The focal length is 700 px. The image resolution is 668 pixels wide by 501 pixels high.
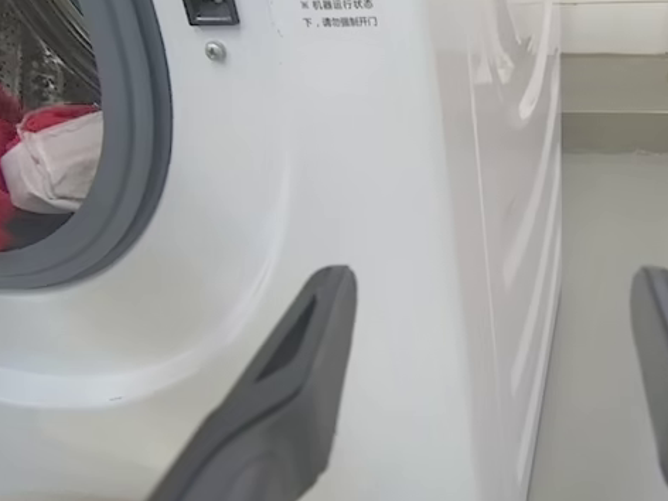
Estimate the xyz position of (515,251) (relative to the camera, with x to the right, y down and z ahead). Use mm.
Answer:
(109, 1, 410)

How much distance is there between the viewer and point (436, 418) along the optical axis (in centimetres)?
35.5

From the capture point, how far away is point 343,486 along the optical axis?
417 mm

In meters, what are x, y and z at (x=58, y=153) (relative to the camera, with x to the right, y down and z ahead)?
(-0.154, -0.057, 0.421)

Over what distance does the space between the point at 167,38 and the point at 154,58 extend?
1.3 cm

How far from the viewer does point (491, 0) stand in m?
0.308

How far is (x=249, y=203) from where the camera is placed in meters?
0.335

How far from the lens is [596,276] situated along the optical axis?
77.0 centimetres

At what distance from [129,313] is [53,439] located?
0.130m

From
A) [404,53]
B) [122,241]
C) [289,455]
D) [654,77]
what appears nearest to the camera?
[289,455]

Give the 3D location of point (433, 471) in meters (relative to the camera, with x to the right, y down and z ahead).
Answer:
(0.054, 0.118, 0.382)

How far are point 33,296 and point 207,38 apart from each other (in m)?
0.225

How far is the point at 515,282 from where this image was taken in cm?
41.7

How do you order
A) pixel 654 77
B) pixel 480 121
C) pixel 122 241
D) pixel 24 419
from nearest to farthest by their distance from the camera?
pixel 480 121 < pixel 122 241 < pixel 24 419 < pixel 654 77

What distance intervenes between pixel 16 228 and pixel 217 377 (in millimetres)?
148

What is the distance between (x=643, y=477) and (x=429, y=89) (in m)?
0.463

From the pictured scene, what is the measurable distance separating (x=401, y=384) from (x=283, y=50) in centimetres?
17.3

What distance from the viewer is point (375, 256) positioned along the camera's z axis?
305 mm

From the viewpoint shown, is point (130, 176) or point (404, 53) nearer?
point (404, 53)

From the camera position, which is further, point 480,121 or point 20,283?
point 20,283

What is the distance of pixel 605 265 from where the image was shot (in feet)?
2.571

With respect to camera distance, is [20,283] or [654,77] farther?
[654,77]

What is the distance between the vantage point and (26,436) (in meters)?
0.504
